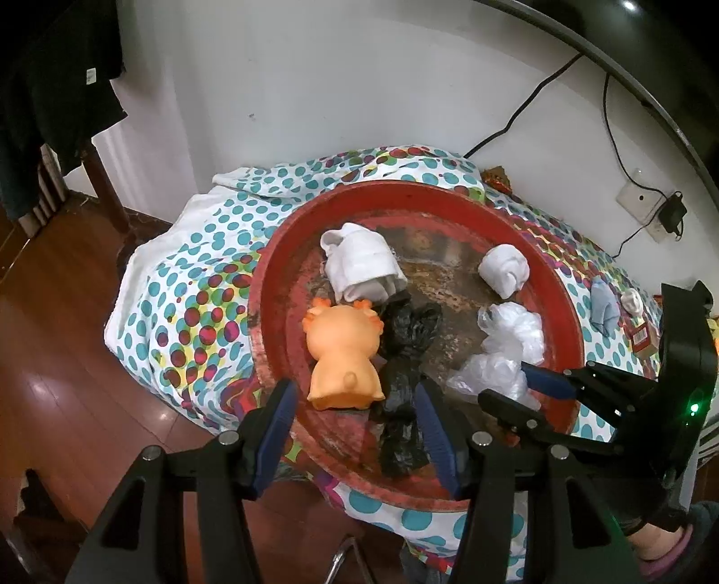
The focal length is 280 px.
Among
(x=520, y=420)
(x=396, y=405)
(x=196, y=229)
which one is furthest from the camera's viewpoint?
(x=196, y=229)

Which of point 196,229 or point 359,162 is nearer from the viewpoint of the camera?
point 359,162

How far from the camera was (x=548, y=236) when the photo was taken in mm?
359

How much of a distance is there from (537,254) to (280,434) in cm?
32.2

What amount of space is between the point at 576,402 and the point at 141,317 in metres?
0.54

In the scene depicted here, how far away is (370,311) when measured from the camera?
0.20 metres

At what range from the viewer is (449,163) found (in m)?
0.36

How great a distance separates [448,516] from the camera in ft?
0.52

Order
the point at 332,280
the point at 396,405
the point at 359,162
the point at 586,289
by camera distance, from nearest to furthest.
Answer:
the point at 396,405 < the point at 332,280 < the point at 586,289 < the point at 359,162

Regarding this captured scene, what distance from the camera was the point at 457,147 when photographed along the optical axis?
1.276ft

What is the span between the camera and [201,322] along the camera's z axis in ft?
1.06

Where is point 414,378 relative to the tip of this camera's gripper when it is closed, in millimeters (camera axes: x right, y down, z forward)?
(41, 11, 52)

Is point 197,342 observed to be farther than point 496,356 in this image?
Yes

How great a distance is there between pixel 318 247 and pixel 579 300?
1.181 ft

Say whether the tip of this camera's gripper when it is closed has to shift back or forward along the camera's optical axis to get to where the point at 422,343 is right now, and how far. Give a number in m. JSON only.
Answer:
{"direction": "forward", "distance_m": 0.074}

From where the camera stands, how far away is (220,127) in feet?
1.61

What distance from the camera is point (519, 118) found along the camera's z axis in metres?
0.30

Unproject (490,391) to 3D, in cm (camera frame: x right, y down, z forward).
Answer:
(9.2, 5.5, 16.5)

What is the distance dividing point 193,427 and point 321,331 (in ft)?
2.43

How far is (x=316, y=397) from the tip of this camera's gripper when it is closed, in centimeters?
4.3

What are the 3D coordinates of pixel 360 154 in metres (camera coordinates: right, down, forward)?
(0.010, -0.268, 0.422)

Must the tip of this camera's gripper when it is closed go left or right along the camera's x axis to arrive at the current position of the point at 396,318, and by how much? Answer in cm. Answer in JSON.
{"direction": "right", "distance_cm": 3.1}

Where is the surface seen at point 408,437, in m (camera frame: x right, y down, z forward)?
(0.037, 0.089, 0.176)

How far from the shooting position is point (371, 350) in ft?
0.62

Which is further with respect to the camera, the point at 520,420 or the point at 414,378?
the point at 414,378

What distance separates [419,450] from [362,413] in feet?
0.17

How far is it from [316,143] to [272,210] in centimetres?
16.4
